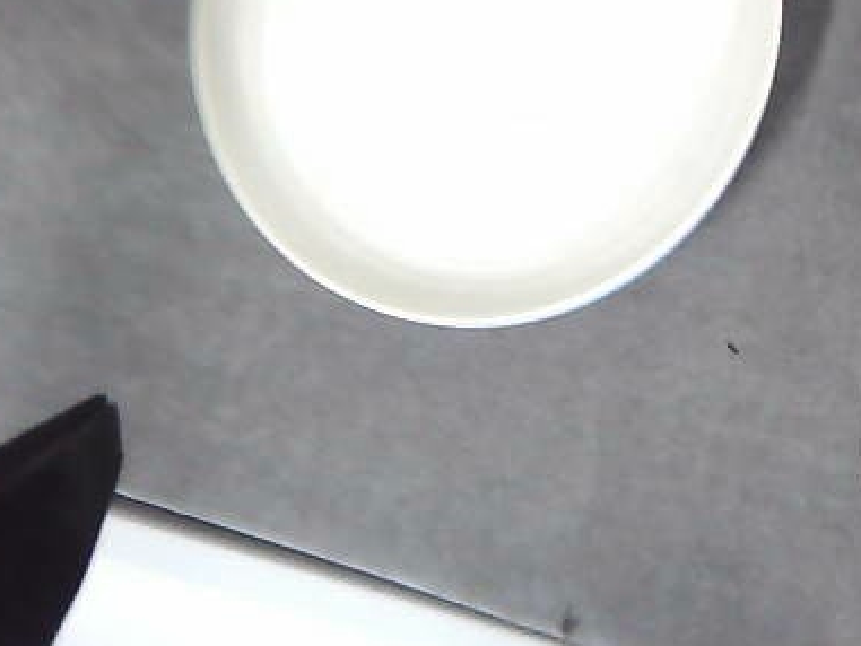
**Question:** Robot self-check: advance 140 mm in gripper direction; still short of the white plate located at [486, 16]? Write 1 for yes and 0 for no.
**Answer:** 1

